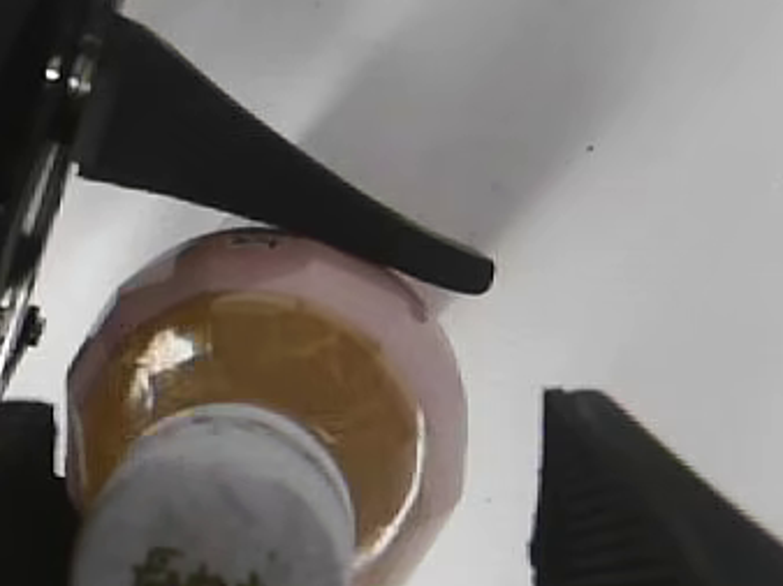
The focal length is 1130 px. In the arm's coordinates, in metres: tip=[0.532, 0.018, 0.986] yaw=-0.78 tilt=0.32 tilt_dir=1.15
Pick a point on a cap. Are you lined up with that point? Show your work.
Cap: pixel (214, 566)
Going straight down, the gripper lands at: (305, 468)
Gap right in the image ~ -0.009 m
Gap up in the image ~ -0.009 m
Image right, in the arm's axes = (cos(yaw), sin(yaw)) = (cos(-0.78), sin(-0.78)) = (0.711, -0.703)
Image up, in the arm's axes = (-sin(yaw), cos(yaw)) = (0.703, 0.711)
Move = gap right * image right + gap up * image up = -0.009 * (0.711, -0.703) + (-0.009) * (0.703, 0.711) = (-0.013, 0.000) m
Target = tip + move = (0.532, 0.018) + (-0.013, 0.000) = (0.519, 0.018) m
Distance to move = sqrt((-0.013)**2 + 0.000**2) = 0.013 m
Lined up (within 0.02 m)? 0.013 < 0.02, so yes
